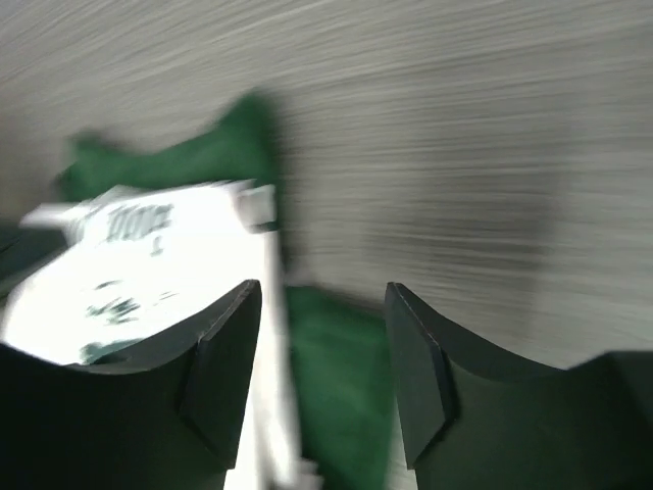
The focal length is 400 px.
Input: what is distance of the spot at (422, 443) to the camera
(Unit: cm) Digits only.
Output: 9.1
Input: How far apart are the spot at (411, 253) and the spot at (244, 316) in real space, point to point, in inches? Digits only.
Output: 2.9
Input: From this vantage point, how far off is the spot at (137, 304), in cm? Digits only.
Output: 21.7
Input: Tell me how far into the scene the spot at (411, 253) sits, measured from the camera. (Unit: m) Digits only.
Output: 0.162
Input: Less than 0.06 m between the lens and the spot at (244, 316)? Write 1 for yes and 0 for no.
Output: 0
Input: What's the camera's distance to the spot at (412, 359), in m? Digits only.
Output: 0.102
